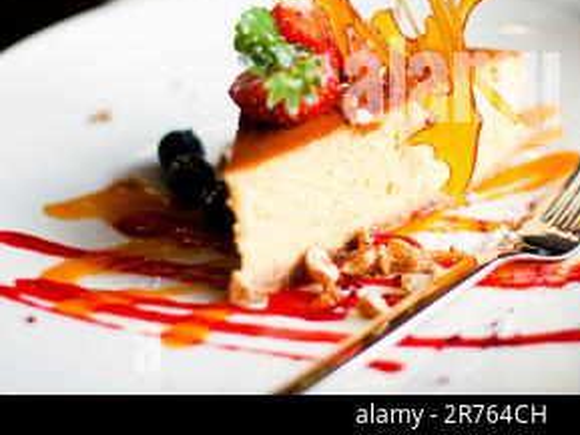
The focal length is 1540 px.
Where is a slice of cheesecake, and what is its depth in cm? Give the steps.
Location: (348, 179)
Edge pixels: (235, 231), (516, 95)
Apparent size = √((516 - 235)² + (231 - 95)²) = 312 px
Actual size ≈ 9.6 cm
Depth = focal length × actual size / apparent size = 1540 × 9.6 / 312 = 47.4 cm
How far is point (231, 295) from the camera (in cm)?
44.4
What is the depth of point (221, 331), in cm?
43.0
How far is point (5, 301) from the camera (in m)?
0.430
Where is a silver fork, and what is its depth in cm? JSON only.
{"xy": [528, 245], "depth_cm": 46.0}
